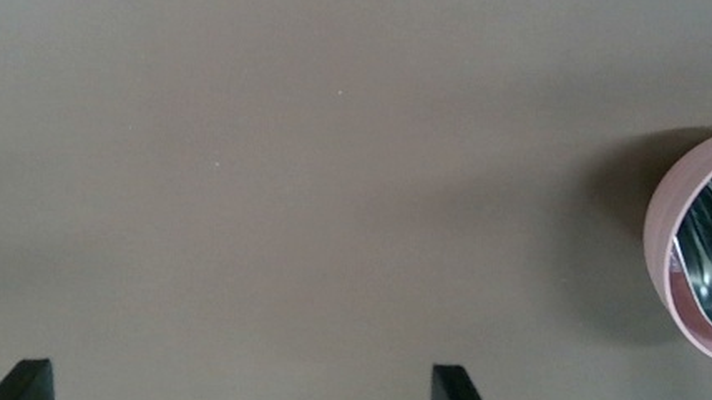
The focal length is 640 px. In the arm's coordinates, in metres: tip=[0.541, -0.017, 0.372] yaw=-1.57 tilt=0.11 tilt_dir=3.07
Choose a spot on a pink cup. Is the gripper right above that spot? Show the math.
Pink cup: pixel (682, 183)
Going straight down, the gripper lands at: (277, 114)
Error right in the picture ≈ 0.300 m
Error up in the picture ≈ -0.042 m
Picture right, in the arm's axes = (cos(yaw), sin(yaw)) = (cos(-1.57), sin(-1.57)) = (0.001, -1.000)
Picture up, in the arm's axes = (-sin(yaw), cos(yaw)) = (1.000, 0.001)
Move = error right × picture right + error up × picture up = 0.300 × (0.001, -1.000) + (-0.042) × (1.000, 0.001) = (-0.042, -0.300) m
Target = tip + move = (0.541, -0.017) + (-0.042, -0.300) = (0.499, -0.317) m
Length of the move = √((-0.042)² + (-0.300)²) = 0.303 m
Lined up (within 0.02 m)? 0.303 ≥ 0.02, so no
